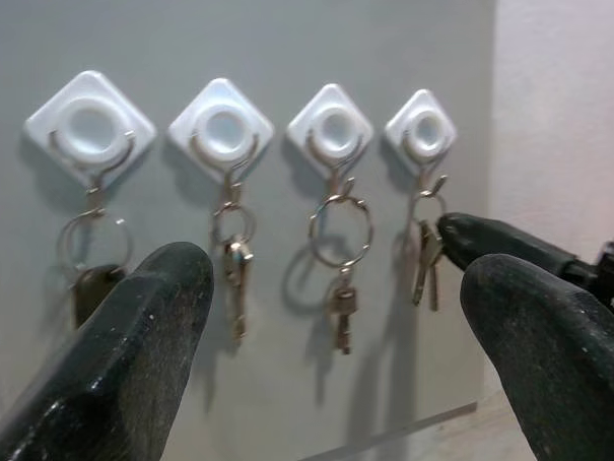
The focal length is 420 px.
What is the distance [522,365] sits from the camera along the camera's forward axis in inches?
3.08

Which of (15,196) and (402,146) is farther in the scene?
(402,146)

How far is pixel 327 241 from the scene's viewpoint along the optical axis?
0.238m

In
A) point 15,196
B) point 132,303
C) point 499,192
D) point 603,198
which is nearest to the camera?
point 132,303

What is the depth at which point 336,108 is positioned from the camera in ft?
0.732

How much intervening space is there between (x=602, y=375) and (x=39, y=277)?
0.669ft

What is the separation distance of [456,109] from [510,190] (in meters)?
0.082

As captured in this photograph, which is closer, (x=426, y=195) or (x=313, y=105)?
(x=313, y=105)

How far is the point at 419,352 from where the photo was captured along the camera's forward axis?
0.933 ft

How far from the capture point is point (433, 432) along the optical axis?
30.6 cm

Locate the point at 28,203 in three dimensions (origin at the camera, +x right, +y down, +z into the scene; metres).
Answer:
(-0.120, -0.012, 0.177)

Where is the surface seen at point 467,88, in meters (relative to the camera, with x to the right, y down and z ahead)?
(0.106, -0.093, 0.269)

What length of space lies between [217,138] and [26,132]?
0.080 meters

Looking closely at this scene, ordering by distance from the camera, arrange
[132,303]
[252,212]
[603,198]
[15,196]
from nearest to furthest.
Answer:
[132,303]
[15,196]
[252,212]
[603,198]

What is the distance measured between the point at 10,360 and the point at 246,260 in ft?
0.375

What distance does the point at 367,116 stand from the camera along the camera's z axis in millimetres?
237

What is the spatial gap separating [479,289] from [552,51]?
0.965 feet

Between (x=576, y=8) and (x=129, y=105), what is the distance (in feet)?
1.086

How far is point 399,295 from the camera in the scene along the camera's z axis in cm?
26.8

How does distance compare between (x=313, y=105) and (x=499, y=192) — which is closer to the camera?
(x=313, y=105)

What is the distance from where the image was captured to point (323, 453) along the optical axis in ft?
0.870

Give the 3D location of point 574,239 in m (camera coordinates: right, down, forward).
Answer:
(0.229, 0.007, 0.346)

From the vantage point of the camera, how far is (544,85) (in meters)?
0.306
